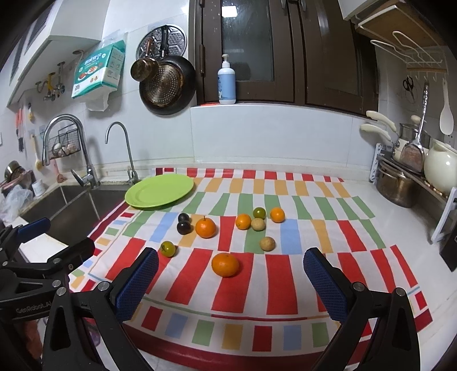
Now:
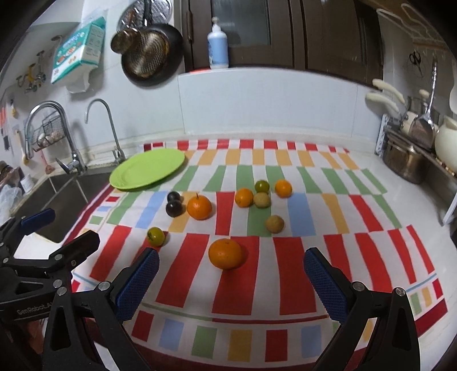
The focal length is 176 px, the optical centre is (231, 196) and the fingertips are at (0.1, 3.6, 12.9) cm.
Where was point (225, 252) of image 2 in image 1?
[225, 262]
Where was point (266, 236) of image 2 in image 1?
[259, 253]
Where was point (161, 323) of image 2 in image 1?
[168, 316]
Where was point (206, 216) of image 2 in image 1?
[211, 235]
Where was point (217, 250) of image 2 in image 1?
[219, 260]
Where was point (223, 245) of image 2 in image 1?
[224, 257]
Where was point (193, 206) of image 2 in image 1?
[200, 226]
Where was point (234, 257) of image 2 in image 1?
[233, 267]
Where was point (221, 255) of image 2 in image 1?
[221, 264]
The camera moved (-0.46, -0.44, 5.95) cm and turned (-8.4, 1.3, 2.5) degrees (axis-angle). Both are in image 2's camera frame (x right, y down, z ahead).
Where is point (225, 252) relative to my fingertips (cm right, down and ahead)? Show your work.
Same point in image 1: (225, 262)
Lens distortion: too large to triangulate
Depth by eye ≈ 19.8 cm
Right of the camera ≈ -0.7 cm
Down from the camera ≈ 6.5 cm
From the fingertips = (right, down, depth) - fingertips = (-0.7, 6.5, 19.8) - (0.1, 3.6, 12.9) = (-0.8, 2.9, 6.9) cm
Would the fingertips close on that exact spot? no
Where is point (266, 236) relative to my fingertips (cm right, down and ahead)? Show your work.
Same point in image 1: (259, 253)
Lens distortion: too large to triangulate
Depth by eye ≈ 25.0 cm
Right of the camera ≈ 5.1 cm
Down from the camera ≈ 5.9 cm
From the fingertips = (right, down, depth) - fingertips = (5.1, 5.9, 25.0) - (0.1, 3.6, 12.9) = (5.0, 2.3, 12.1) cm
Would the fingertips close on that exact spot? no
